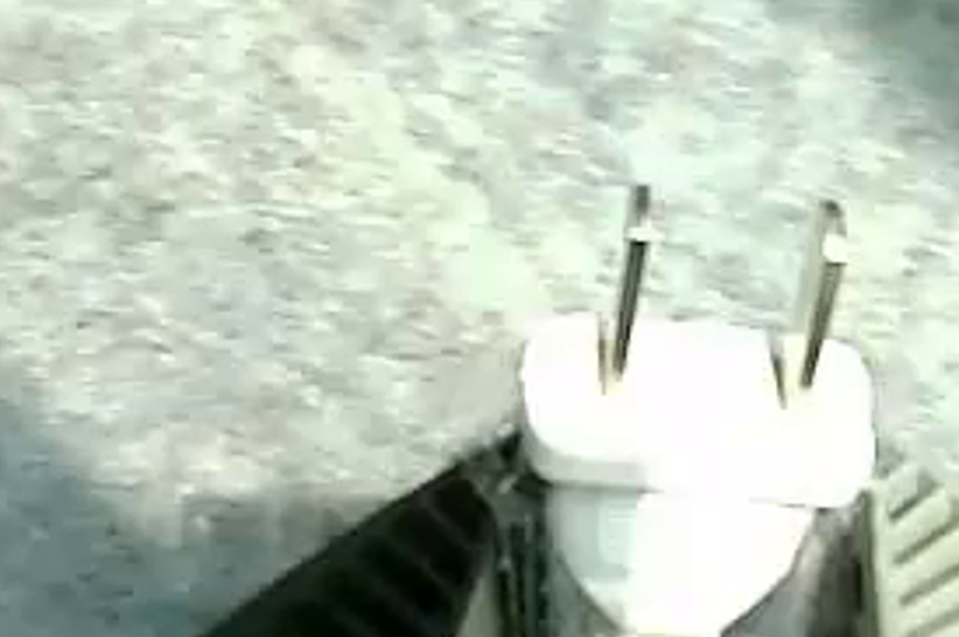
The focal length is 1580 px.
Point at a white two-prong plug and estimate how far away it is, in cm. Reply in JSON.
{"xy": [694, 446], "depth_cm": 11.5}
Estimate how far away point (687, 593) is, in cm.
11.7
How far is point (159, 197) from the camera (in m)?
0.144
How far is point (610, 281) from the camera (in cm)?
15.0
